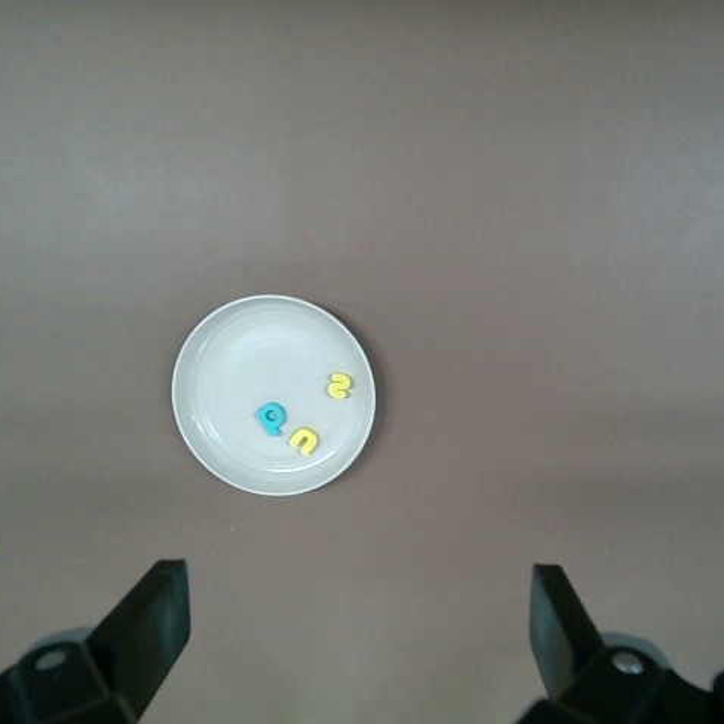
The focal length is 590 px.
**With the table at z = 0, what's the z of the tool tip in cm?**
The drop is 42.1 cm.

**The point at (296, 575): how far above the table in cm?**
It's 0.0 cm up.

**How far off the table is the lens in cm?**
It's 57.4 cm up.

